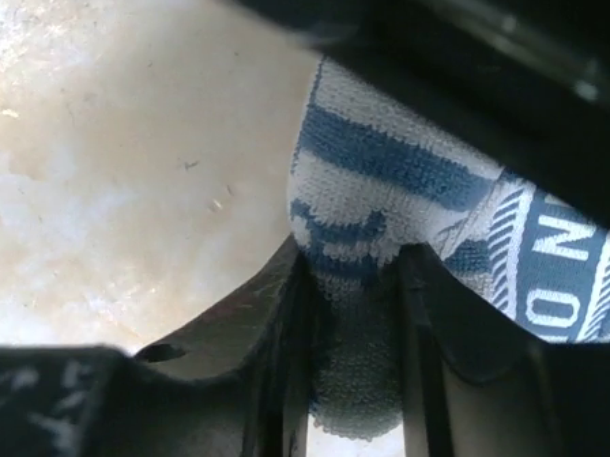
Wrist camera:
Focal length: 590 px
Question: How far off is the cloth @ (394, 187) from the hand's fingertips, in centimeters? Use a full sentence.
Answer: The distance separating the cloth @ (394, 187) from the fingertips is 3.3 cm.

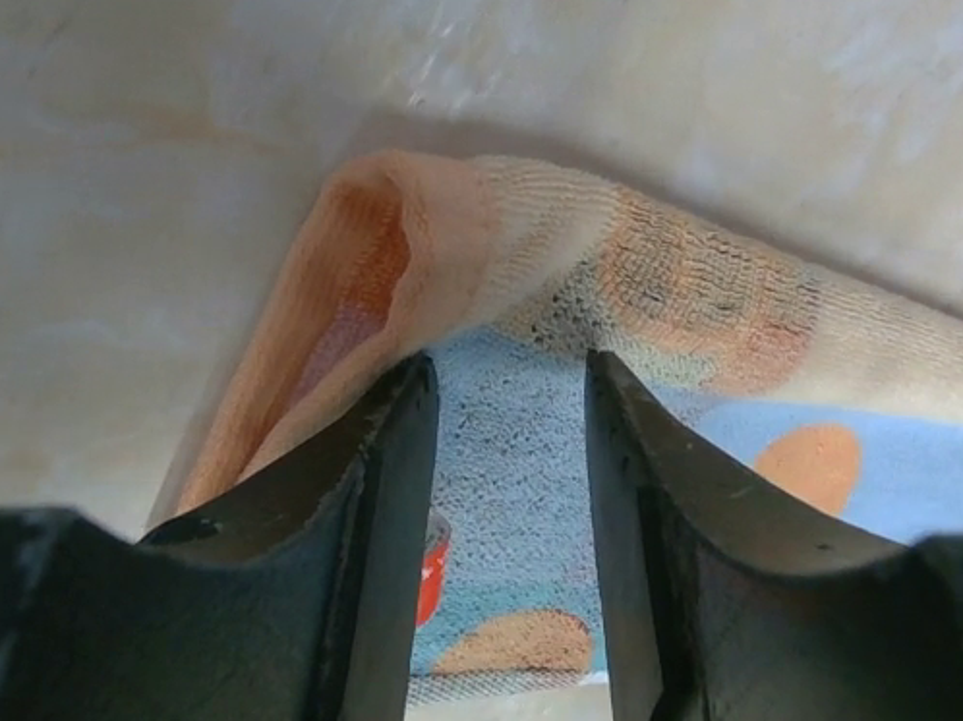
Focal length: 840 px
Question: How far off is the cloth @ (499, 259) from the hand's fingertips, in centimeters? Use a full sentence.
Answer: The distance separating the cloth @ (499, 259) from the fingertips is 2.3 cm.

